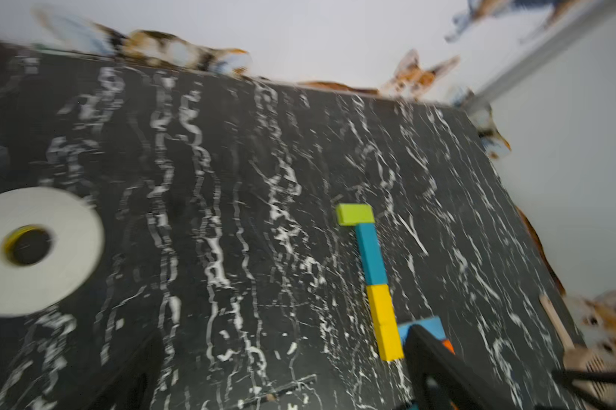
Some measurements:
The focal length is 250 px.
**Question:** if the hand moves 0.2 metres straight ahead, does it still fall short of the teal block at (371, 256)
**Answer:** yes

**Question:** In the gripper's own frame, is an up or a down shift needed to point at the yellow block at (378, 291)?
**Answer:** down

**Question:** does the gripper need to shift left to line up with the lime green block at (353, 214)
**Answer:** no

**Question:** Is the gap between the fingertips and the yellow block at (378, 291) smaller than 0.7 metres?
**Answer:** yes

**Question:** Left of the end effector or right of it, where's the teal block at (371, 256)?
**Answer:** right

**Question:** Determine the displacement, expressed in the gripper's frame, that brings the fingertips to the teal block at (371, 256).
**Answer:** 0.130 metres right, then 0.156 metres down, then 0.236 metres forward

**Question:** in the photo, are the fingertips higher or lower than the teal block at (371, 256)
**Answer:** lower

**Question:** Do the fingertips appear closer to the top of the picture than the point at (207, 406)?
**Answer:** yes

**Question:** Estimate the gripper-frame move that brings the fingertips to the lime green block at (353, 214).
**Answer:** 0.109 metres right, then 0.113 metres down, then 0.280 metres forward

